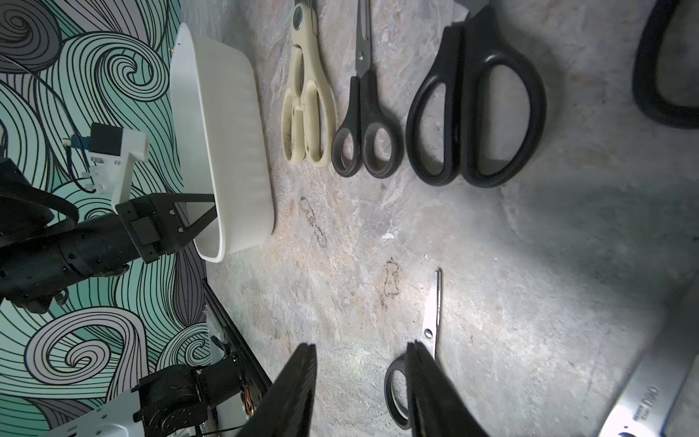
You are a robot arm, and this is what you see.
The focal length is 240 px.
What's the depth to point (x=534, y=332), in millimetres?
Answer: 116 mm
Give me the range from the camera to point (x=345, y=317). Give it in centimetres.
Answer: 22.3 cm
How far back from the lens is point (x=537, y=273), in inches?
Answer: 4.4 in
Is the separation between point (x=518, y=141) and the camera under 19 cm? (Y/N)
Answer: Y
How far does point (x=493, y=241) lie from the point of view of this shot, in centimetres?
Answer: 12.3 cm
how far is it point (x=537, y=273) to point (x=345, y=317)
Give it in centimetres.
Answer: 15.7 cm
